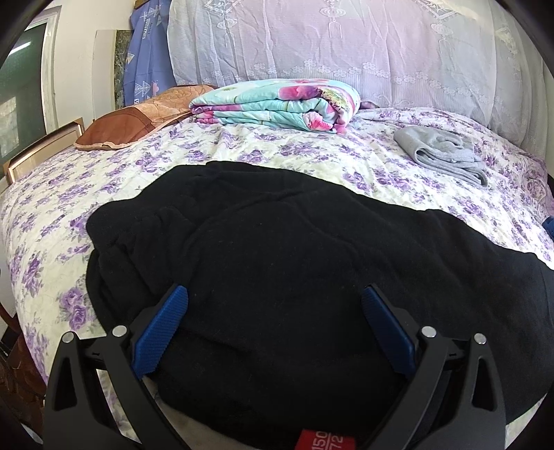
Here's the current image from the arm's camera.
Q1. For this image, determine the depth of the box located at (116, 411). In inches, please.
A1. not in view

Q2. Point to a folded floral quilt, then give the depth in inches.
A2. (277, 104), 17.1 in

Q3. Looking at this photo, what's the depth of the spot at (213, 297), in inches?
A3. 4.0

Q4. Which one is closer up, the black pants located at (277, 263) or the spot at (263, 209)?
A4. black pants located at (277, 263)

